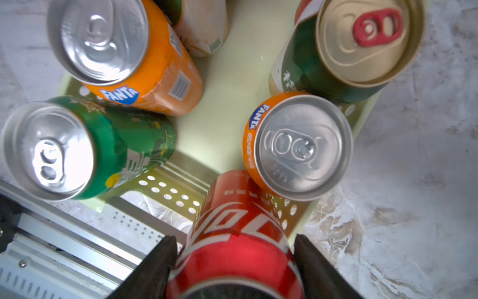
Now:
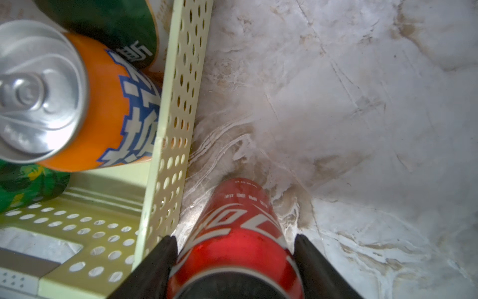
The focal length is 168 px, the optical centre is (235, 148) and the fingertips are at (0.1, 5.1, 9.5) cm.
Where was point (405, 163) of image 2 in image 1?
[439, 231]
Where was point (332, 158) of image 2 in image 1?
[390, 210]
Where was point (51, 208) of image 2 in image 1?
[153, 178]
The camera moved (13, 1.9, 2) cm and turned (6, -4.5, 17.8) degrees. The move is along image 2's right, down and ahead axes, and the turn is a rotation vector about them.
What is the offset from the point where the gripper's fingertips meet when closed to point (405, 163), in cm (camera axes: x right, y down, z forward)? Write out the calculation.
In image 1: (439, 231)
Lens distortion: small
Corrected for the turn = (439, 231) rotated by (-6, 4.5, -17.8) degrees = (507, 184)
Disparity in x = 507 - 405 = 102 px
Pixels from centre = 507 - 235 = 272 px
Depth = (focal length · move right - pixels from centre · move ahead) / disparity = (168 · 13 - 272 · 2) / 102 = (2184 - 544) / 102 = 1640 / 102 = 16.1 cm
Right of the camera ≈ 16.4 cm
Down from the camera ≈ 1.3 cm
Offset = (right, down, depth) - fingertips = (16.4, 1.3, 16.1) - (0.1, 5.1, 9.5) = (16.3, -3.8, 6.6) cm
Between the fingers? no
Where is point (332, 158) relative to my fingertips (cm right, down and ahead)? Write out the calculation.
In image 1: (390, 210)
Lens distortion: small
Corrected for the turn = (390, 210) rotated by (-6, 4.5, -17.8) degrees = (438, 177)
Disparity in x = 438 - 332 = 106 px
Pixels from centre = 438 - 235 = 203 px
Depth = (focal length · move right - pixels from centre · move ahead) / disparity = (168 · 13 - 203 · 2) / 106 = (2184 - 406) / 106 = 1778 / 106 = 16.8 cm
Right of the camera = (x - centre x) · depth / focal length = (332 - 235) · 16.8 / 168 = 9.7 cm
Down from the camera = (y - centre y) · depth / focal length = (158 - 148) · 16.8 / 168 = 1.0 cm
Offset = (right, down, depth) - fingertips = (9.7, 1.0, 16.8) - (0.1, 5.1, 9.5) = (9.6, -4.1, 7.3) cm
Between the fingers? no
